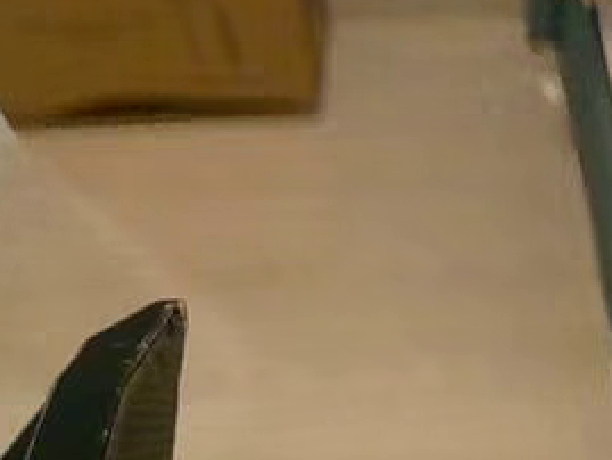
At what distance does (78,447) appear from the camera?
7.9cm

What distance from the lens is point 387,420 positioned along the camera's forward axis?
903mm

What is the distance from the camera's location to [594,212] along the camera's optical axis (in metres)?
0.99

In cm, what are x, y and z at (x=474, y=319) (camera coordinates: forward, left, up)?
(95.5, -17.3, -9.2)

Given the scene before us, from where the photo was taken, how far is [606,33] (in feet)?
2.60

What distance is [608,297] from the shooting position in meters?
0.94

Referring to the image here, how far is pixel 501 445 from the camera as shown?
871 millimetres

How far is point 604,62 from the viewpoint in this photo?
2.682 ft

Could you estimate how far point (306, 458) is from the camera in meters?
0.89

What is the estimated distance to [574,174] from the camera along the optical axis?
41.70 inches
